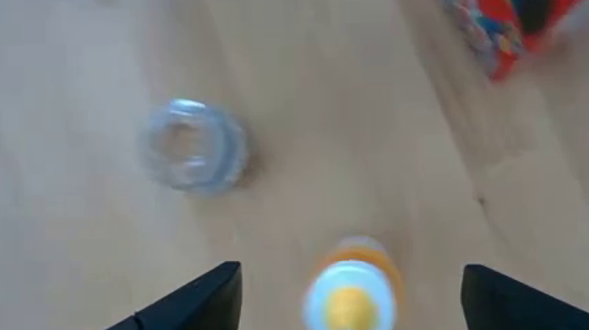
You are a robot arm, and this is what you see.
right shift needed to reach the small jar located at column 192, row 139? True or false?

False.

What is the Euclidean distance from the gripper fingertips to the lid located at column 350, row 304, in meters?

0.020 meters.

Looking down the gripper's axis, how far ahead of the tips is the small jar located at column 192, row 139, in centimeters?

8.4 centimeters.

